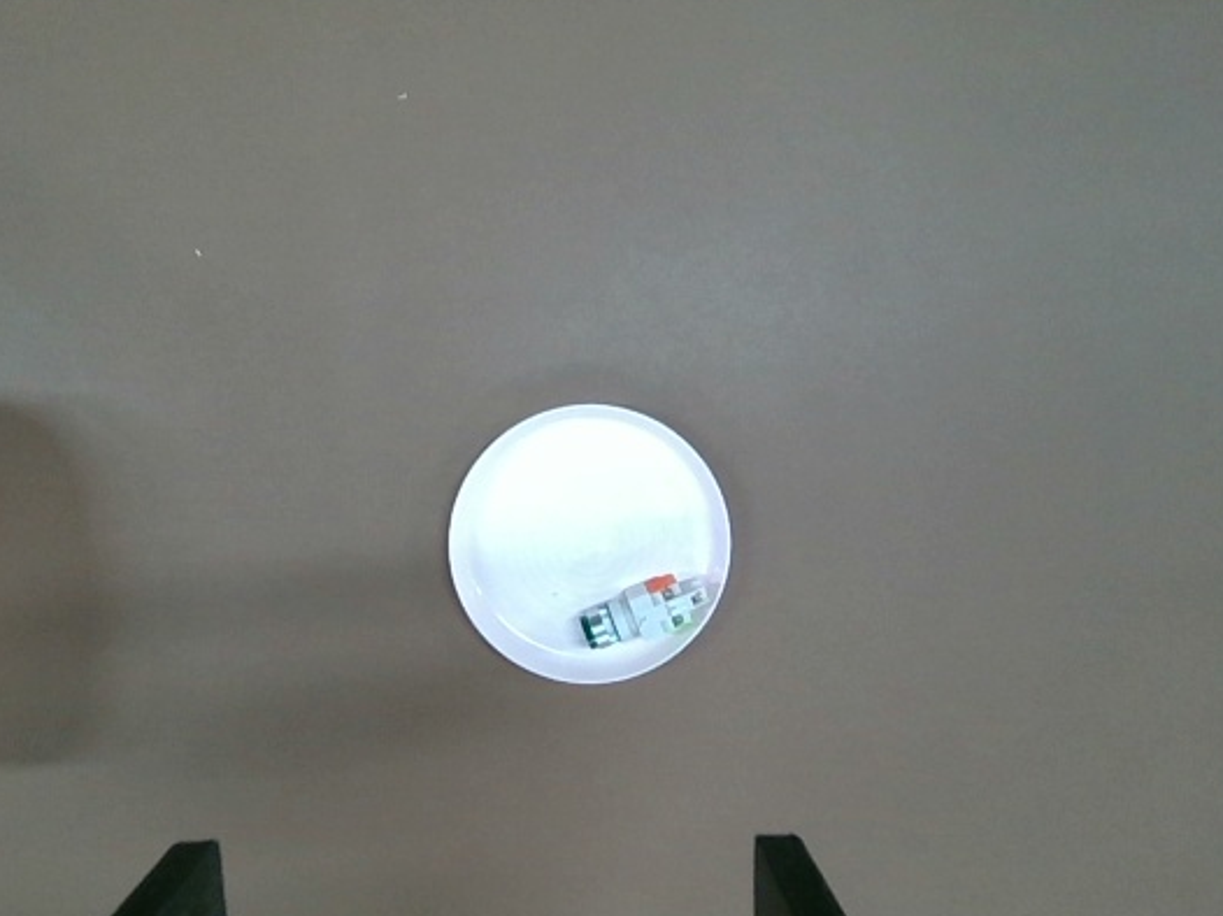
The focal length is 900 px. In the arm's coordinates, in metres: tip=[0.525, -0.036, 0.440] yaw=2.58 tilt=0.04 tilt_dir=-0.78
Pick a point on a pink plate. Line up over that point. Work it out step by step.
Pink plate: at (556, 524)
Going straight down, the gripper lands at: (552, 544)
Offset right in the image ~ 0.003 m
Offset up in the image ~ 0.014 m
Image right, in the arm's axes = (cos(yaw), sin(yaw)) = (cos(2.58), sin(2.58)) = (-0.846, 0.533)
Image up, in the arm's axes = (-sin(yaw), cos(yaw)) = (-0.533, -0.846)
Move = offset right * image right + offset up * image up = 0.003 * (-0.846, 0.533) + 0.014 * (-0.533, -0.846) = (-0.010, -0.010) m
Goal = tip + move = (0.525, -0.036) + (-0.010, -0.010) = (0.515, -0.046) m
Distance to move = sqrt((-0.010)**2 + (-0.010)**2) = 0.014 m
Lined up before moving (within 0.02 m)? 0.014 < 0.02, so yes
